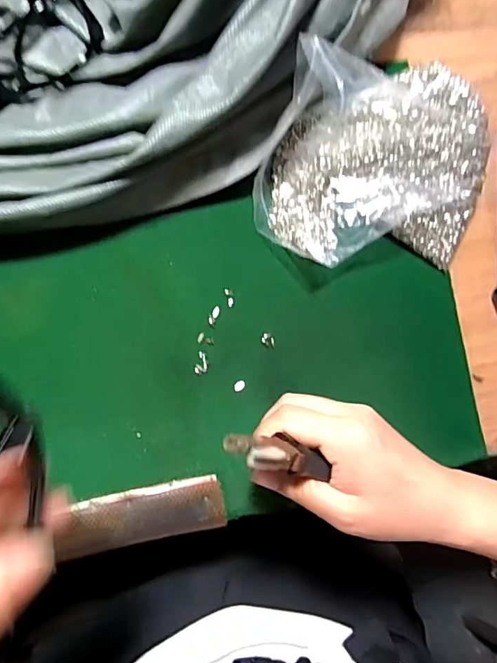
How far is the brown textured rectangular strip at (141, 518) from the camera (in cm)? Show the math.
Edge pixels: (55, 536), (224, 499)
Real span ≈ 11.5 cm
Span in pixels = √((224 - 55)² + (536 - 499)²) = 173 px
Focal length ≈ 470 px
Depth = focal length · real span / span in pixels = 470 · 11.5 / 173 = 31.2 cm
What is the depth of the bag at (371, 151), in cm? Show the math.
Edge pixels: (396, 73), (334, 268)
Real span ≈ 14.6 cm
Span in pixels = √((396 - 334)² + (268 - 73)²) = 205 px
Depth = focal length · real span / span in pixels = 470 · 14.6 / 205 = 33.5 cm
